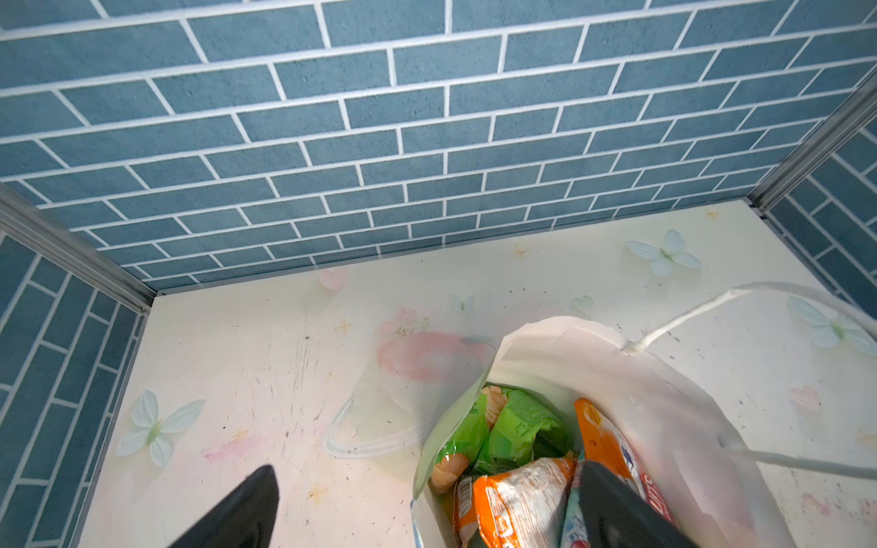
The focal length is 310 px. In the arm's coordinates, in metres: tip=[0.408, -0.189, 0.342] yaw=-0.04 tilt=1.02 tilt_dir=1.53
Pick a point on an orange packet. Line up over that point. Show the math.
Orange packet: pixel (519, 499)
Where the gripper would land: (426, 498)
Offset right in the image ≈ 0.065 m
Offset up in the image ≈ -0.004 m
Image right, in the arm's axes = (cos(yaw), sin(yaw)) = (cos(-0.04), sin(-0.04)) = (0.999, -0.040)
Image up, in the arm's axes = (-sin(yaw), cos(yaw)) = (0.040, 0.999)
Move = offset right × image right + offset up × image up = 0.065 × (0.999, -0.040) + (-0.004) × (0.040, 0.999) = (0.065, -0.007) m
Goal = tip + move = (0.408, -0.189) + (0.065, -0.007) = (0.473, -0.196) m
Distance to move = √(0.065² + (-0.007)²) = 0.065 m
Lined up before moving (within 0.02 m)? 0.065 ≥ 0.02, so no
